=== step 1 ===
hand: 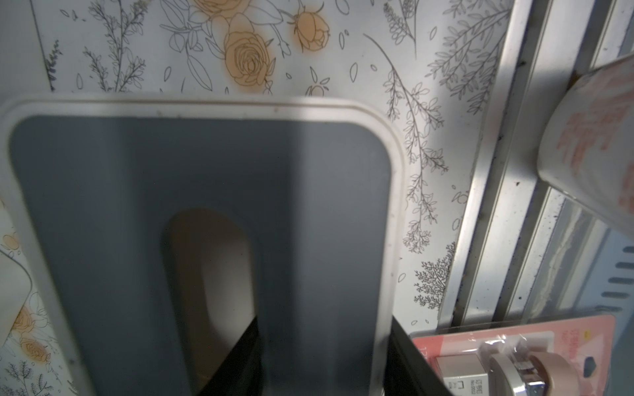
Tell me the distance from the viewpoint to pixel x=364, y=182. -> 61 millimeters
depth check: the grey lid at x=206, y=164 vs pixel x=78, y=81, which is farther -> pixel x=78, y=81
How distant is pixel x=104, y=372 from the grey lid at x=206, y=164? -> 90 millimeters
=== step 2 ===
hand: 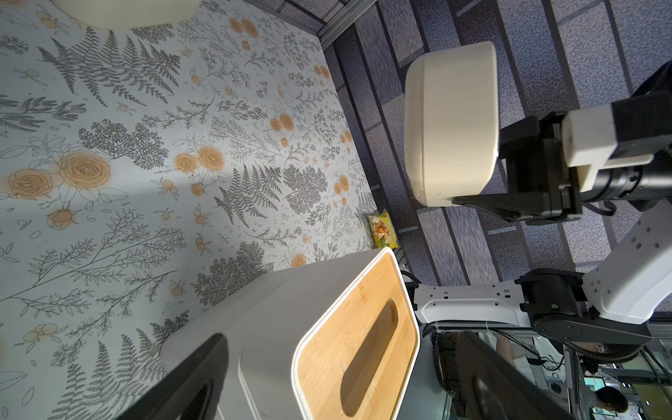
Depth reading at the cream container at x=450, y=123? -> 190 millimeters
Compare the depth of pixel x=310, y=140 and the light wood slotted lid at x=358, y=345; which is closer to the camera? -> the light wood slotted lid at x=358, y=345
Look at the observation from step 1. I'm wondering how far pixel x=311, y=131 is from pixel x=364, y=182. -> 19 millimeters
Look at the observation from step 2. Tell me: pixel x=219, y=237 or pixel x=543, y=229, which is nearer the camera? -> pixel x=219, y=237
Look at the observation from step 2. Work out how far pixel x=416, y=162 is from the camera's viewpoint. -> 210 millimeters
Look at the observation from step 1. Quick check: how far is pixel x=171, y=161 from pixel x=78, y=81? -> 149 millimeters
